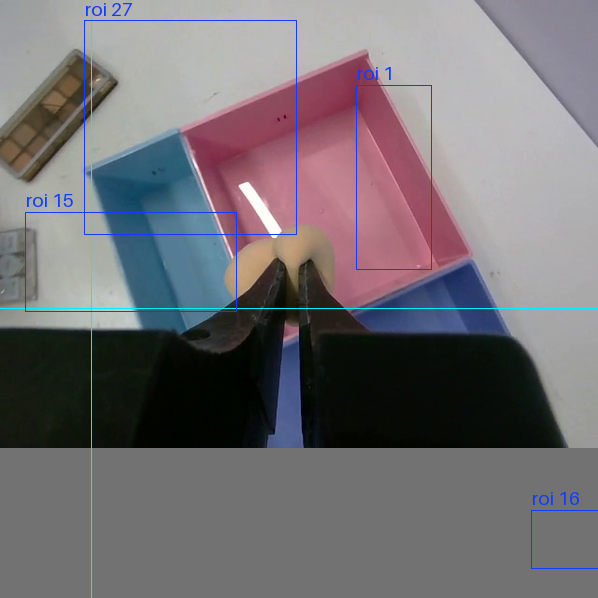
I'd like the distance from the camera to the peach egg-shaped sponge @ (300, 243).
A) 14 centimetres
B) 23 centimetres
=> A
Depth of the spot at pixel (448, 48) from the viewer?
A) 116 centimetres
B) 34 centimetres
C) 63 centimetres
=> B
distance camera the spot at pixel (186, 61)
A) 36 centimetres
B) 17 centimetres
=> A
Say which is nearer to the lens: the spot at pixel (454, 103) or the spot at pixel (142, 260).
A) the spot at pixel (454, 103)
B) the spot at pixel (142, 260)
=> B
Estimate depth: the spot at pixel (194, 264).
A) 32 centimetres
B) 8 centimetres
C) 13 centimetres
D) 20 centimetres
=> A
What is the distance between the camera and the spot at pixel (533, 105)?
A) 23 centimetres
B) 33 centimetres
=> B
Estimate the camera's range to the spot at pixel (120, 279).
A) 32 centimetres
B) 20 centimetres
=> A
